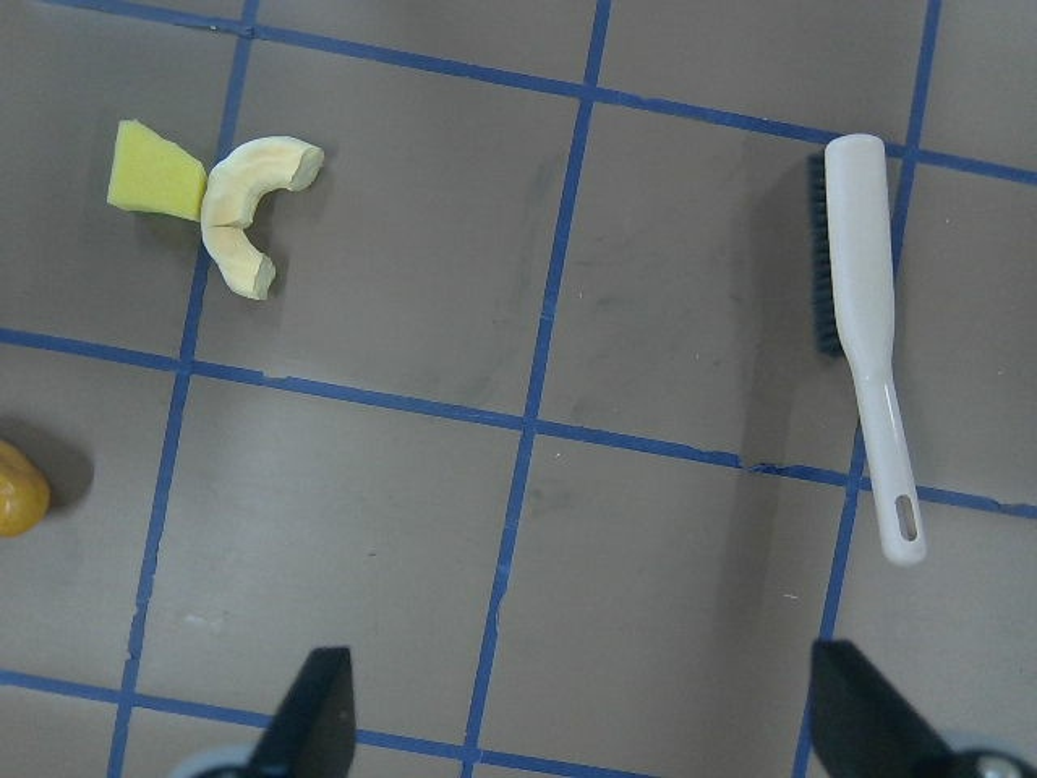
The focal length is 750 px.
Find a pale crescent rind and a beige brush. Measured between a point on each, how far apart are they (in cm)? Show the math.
Pale crescent rind: pixel (251, 203), depth ≈ 51.0 cm
Beige brush: pixel (867, 326), depth ≈ 49.3 cm
Difference in the image plane ≈ 42.0 cm
Depth difference = 51.0 − 49.3 = 1.7 cm
Distance = √(difference in the image plane² + depth difference²) = √(42.0² + 1.7²) = 42.0 cm
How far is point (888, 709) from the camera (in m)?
0.118
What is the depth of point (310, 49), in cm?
52.6
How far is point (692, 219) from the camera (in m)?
0.536
